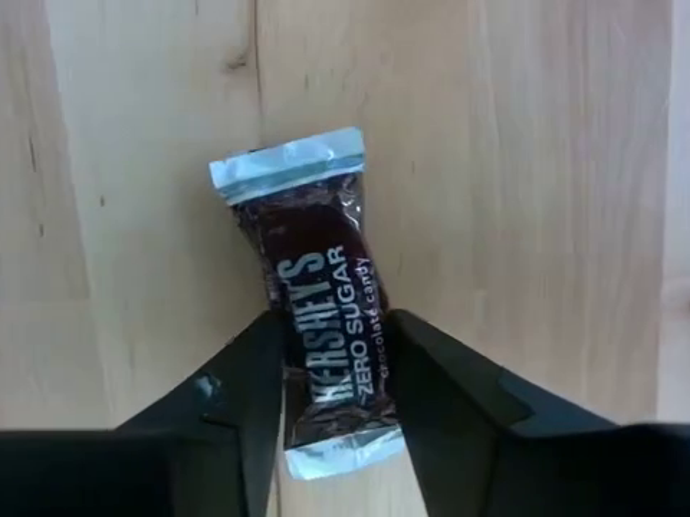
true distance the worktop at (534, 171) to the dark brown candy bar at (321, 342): 2.4 in
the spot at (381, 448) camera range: 4.0 in
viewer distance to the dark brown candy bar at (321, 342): 3.7 in
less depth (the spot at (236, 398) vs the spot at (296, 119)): the spot at (236, 398)
